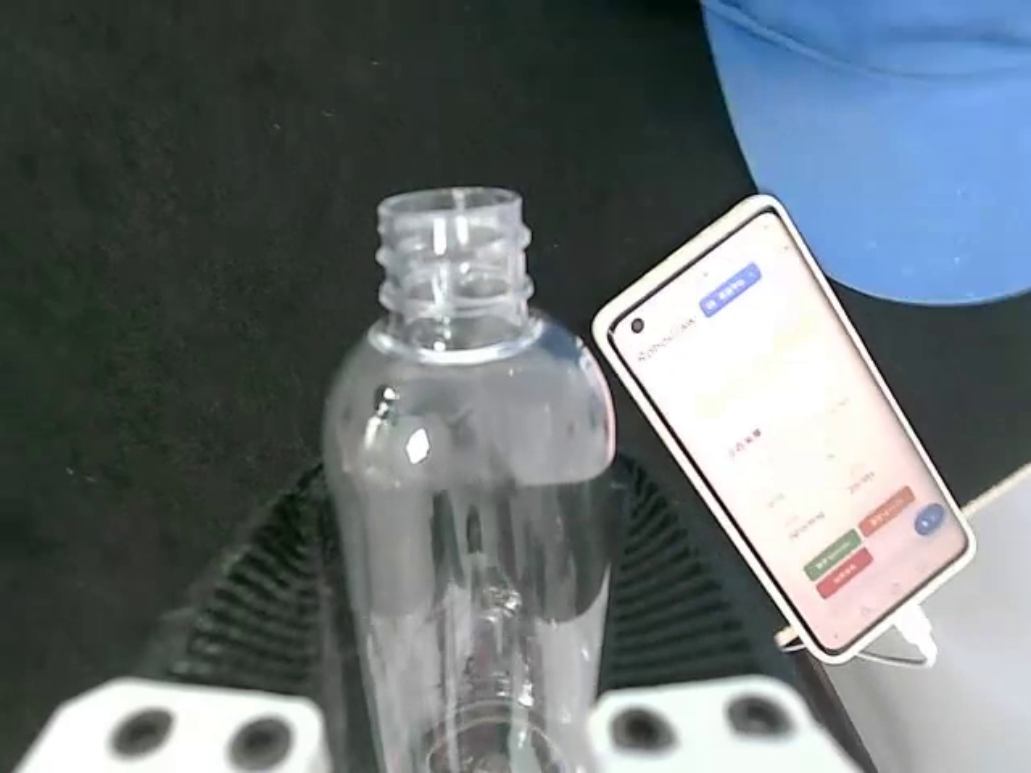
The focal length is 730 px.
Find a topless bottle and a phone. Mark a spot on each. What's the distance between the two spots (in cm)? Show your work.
Topless bottle: at (467, 451), depth: about 11.0 cm
Phone: at (782, 435), depth: about 25.4 cm
Offset in the image plane: about 10.2 cm
Depth offset = 25.4 - 11.0 = 14.4 cm
Total distance = sqrt(offset in the image plane^2 + depth offset^2) = sqrt(10.2^2 + 14.4^2) = 17.6 cm
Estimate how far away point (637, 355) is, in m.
0.241
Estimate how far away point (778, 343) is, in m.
0.248
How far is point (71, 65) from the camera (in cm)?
20.6
